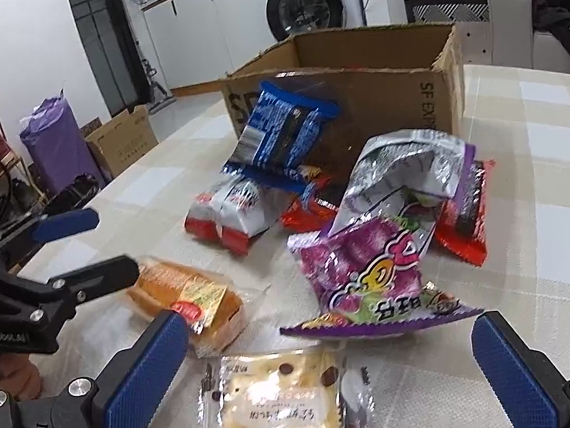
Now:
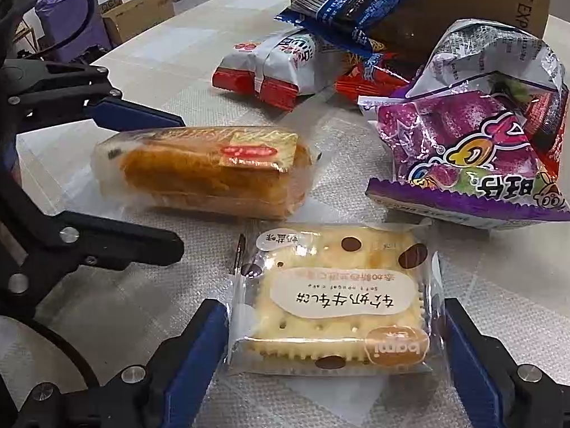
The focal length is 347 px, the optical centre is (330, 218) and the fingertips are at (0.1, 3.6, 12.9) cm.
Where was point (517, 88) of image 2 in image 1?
[422, 198]
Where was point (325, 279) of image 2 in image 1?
[268, 400]
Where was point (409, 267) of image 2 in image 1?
[328, 384]
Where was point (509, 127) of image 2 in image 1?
[404, 247]
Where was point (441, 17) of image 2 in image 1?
[364, 129]
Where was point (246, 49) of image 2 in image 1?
[204, 201]
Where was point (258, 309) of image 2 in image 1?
[224, 425]
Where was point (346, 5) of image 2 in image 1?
[274, 150]
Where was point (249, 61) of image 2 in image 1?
[209, 212]
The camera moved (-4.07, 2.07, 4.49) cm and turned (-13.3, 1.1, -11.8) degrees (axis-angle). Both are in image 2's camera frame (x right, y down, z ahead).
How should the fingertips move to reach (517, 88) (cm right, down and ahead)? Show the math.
Same point in image 1: (422, 198)
Lens distortion: too large to triangulate
Depth ≈ 15.6 cm
Right of the camera ≈ 10.0 cm
Down from the camera ≈ -6.9 cm
Offset = (right, down, depth) - fingertips = (10.0, -6.9, 15.6) - (0.1, 3.6, 12.9) = (9.9, -10.5, 2.7) cm
Between the fingers? no
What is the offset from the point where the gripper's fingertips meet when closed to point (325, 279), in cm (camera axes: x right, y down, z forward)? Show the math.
Same point in image 1: (268, 400)
Lens distortion: too large to triangulate
Depth ≈ 11.8 cm
Right of the camera = (x - centre x) · depth / focal length = (325 - 330) · 11.8 / 347 = -0.2 cm
Down from the camera = (y - centre y) · depth / focal length = (279 - 218) · 11.8 / 347 = 2.1 cm
Offset = (right, down, depth) - fingertips = (-0.2, 2.1, 11.8) - (0.1, 3.6, 12.9) = (-0.3, -1.5, -1.1) cm
Between the fingers? maybe
